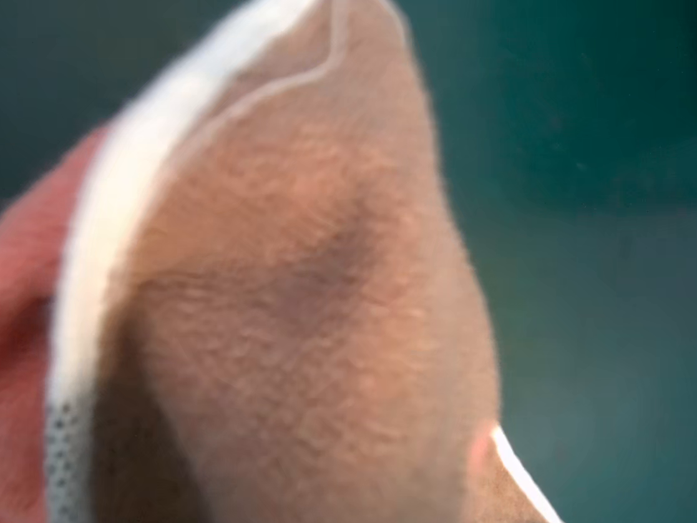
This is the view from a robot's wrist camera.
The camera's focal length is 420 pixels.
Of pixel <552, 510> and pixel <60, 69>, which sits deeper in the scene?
pixel <552, 510>
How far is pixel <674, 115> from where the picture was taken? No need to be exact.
around 24 centimeters
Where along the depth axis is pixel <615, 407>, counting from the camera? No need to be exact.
around 22 centimeters
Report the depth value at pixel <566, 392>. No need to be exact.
around 20 centimeters
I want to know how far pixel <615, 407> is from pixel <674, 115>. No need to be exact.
around 14 centimeters
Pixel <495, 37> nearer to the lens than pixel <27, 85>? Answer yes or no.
no
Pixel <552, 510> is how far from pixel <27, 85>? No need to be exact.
around 25 centimeters
